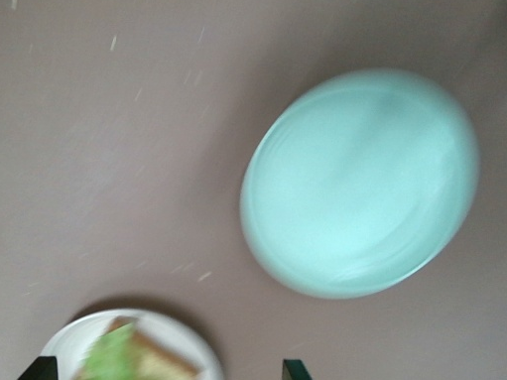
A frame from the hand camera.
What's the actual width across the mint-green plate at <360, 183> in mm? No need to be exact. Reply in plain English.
From the image, the width of the mint-green plate at <360, 183> is estimated at 229 mm.

